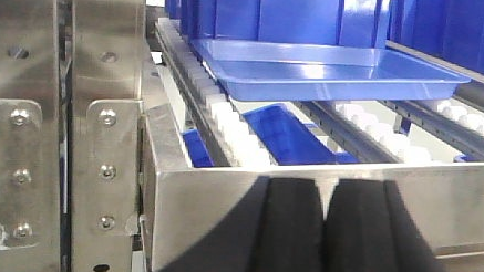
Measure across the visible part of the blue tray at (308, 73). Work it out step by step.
Real size ≈ 33.6 cm
Edges: (210, 68), (461, 82)
Apparent size = sqrt((461 - 210)^2 + (82 - 68)^2) = 251 px
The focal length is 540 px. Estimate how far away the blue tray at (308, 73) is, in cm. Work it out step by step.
Depth = focal length * real size / apparent size = 540 * 33.6 / 251 = 72.3 cm
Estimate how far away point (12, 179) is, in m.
0.401
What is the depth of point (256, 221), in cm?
9.5
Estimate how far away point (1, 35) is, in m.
0.358
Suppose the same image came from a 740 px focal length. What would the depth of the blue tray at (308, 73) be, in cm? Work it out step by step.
Depth = focal length * real size / apparent size = 740 * 33.6 / 251 = 99.1 cm
